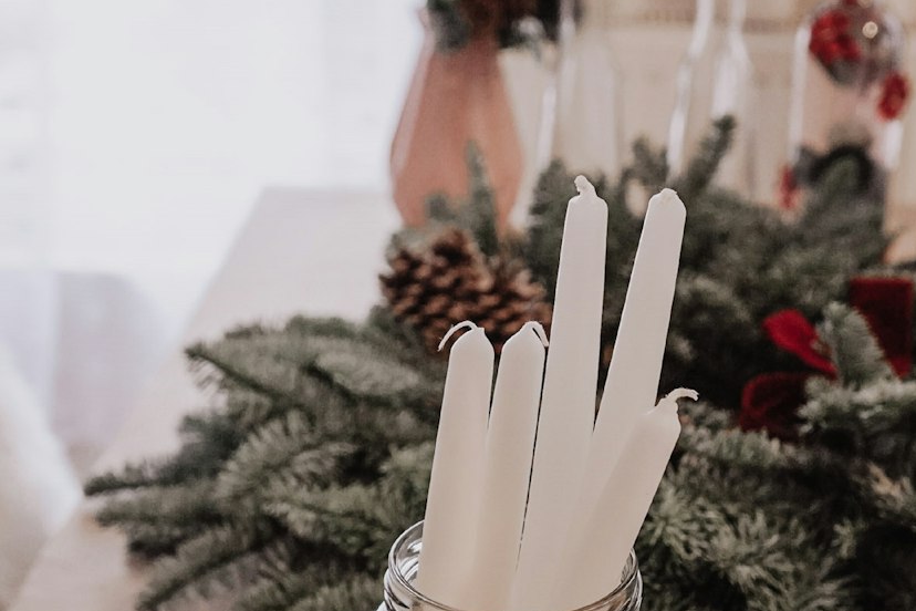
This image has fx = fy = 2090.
nearer item, the clear glass bottle vase at pixel (851, 69) vs the bundle of white candles	The bundle of white candles
the white taper candle at pixel (563, 400) z-depth	66.0 cm
further back: the candle in jar at pixel (506, 469) or the copper pink vase at pixel (451, 126)	The copper pink vase
